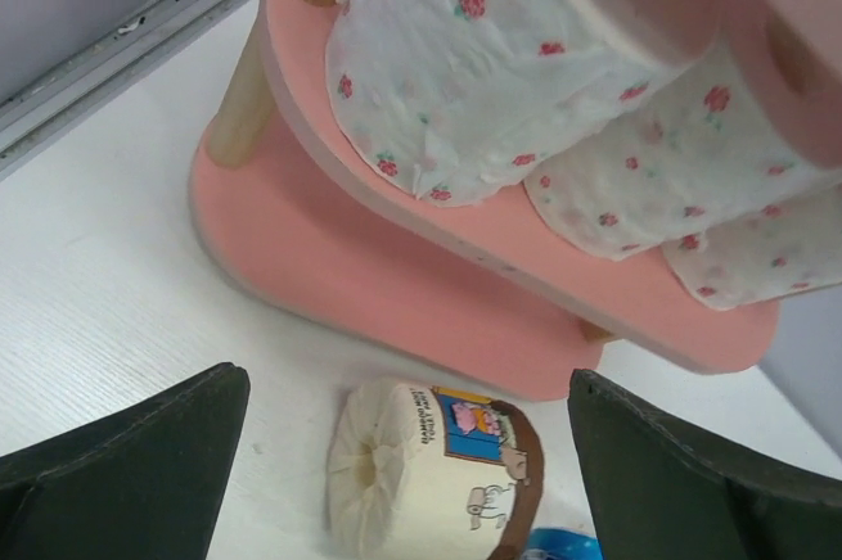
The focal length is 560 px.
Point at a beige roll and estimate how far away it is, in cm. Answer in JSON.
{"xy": [435, 475], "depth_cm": 32.8}
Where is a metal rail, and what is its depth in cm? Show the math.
Location: (36, 116)
Opposite edges: (31, 86), (63, 130)
Span in the image = √((63 − 31)² + (130 − 86)²) = 54 px
True span ≈ 3.8 cm
Depth = focal length × true span ÷ span in the image = 560 × 3.8 ÷ 54 = 39.4 cm
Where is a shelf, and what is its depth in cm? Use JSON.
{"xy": [396, 270], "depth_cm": 44.1}
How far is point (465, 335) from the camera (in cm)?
46.2
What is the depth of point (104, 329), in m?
0.35
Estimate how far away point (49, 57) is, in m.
0.37
